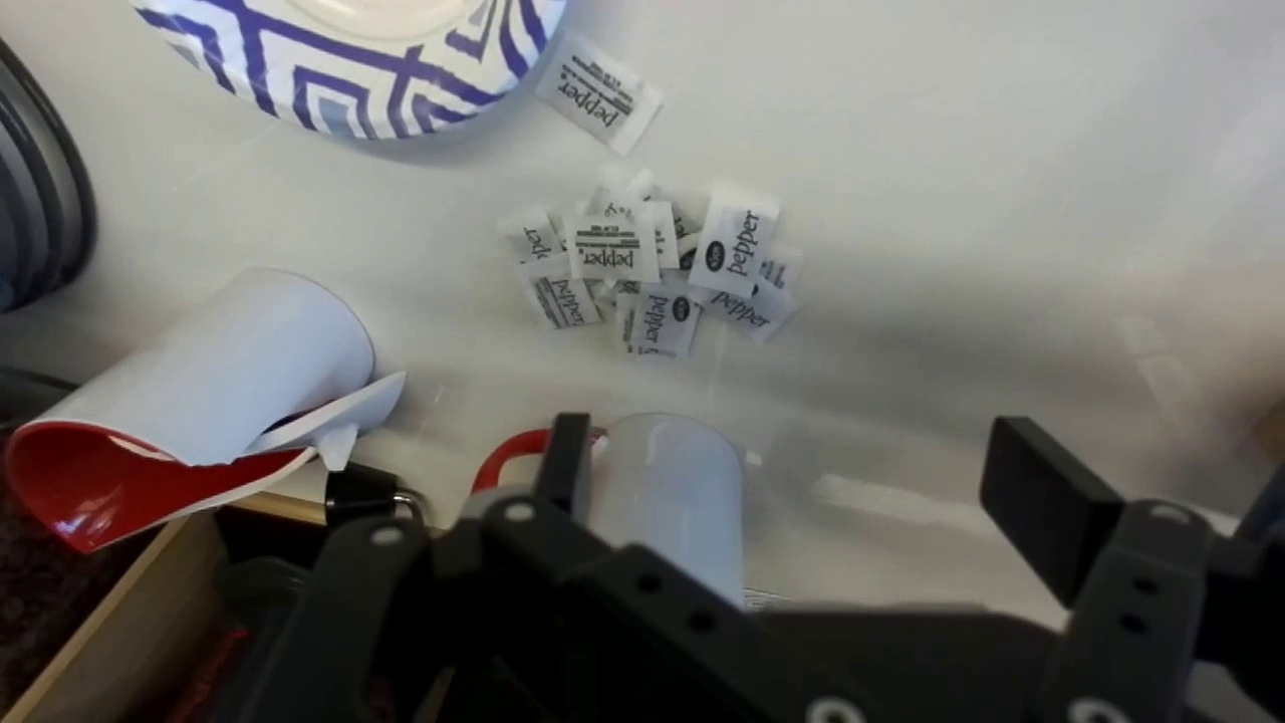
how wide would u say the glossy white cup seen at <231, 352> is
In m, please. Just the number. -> 0.067
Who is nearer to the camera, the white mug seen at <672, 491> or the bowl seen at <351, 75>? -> bowl
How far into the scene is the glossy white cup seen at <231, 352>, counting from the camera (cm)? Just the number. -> 27.9
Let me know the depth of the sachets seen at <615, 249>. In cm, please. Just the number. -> 28.1
